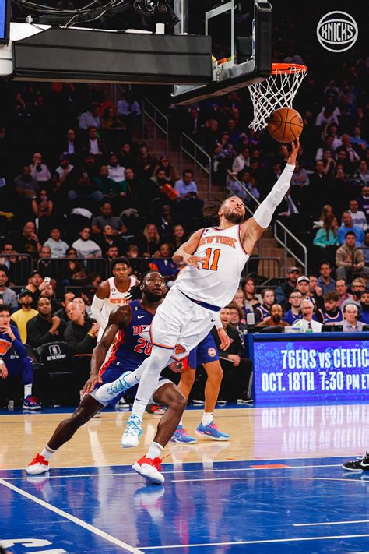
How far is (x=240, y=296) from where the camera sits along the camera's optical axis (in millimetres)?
13867

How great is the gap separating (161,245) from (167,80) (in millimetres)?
8588

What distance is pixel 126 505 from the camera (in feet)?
20.5

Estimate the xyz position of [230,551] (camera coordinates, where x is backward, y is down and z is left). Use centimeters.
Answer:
(-504, 151, -26)

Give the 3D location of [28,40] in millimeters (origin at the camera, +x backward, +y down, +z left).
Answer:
(-7027, -1823, 1203)

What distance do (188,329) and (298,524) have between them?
2044 mm

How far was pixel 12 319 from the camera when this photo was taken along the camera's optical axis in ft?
41.3

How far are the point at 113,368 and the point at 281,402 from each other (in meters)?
5.49

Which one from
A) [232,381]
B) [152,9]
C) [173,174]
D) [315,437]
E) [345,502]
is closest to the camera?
[345,502]

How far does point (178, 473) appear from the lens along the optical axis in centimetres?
759

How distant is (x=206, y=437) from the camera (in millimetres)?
9742

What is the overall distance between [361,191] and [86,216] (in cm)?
641

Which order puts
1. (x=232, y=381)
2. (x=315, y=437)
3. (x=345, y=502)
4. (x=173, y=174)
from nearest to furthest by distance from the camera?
1. (x=345, y=502)
2. (x=315, y=437)
3. (x=232, y=381)
4. (x=173, y=174)

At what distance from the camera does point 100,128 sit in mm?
18688

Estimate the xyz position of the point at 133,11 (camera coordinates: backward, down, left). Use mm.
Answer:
(-9156, -2665, 512)

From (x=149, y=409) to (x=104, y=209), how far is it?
5157 millimetres

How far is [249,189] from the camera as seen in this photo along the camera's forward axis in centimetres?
1916

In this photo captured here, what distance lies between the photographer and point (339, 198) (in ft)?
62.7

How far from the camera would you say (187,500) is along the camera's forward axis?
21.1 feet

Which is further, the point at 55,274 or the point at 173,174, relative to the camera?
the point at 173,174

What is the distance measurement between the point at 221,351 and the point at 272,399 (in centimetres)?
101

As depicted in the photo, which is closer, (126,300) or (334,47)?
(126,300)
